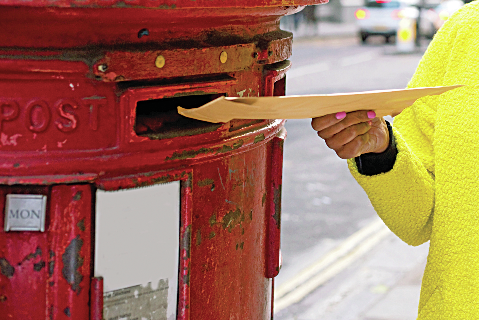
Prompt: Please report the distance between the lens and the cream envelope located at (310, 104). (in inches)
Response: 42.6 in.

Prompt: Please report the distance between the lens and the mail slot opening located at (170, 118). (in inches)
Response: 46.6 in.

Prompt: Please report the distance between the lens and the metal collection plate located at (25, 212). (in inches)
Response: 41.5 in.

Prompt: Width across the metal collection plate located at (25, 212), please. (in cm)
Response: 4.9 cm.

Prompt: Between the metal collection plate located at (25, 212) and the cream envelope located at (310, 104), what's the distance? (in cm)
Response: 36.0 cm.

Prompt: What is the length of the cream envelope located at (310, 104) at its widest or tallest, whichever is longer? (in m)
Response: 0.340 m.

